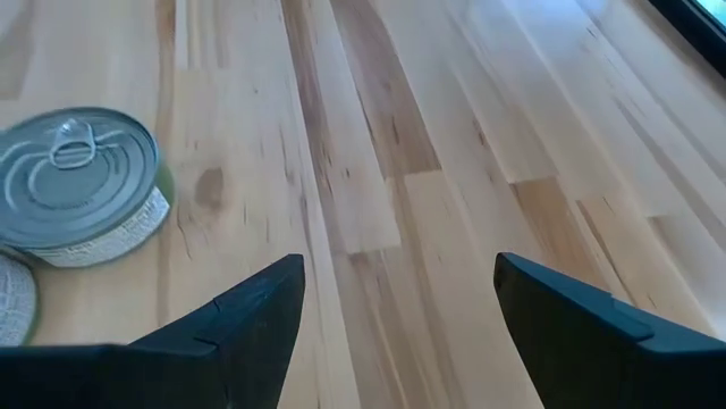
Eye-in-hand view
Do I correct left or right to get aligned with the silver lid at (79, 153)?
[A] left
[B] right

[A] left

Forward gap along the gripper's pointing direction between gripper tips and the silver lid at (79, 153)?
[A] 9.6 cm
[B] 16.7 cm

[A] 9.6 cm

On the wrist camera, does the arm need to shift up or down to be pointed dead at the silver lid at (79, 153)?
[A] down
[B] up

[B] up

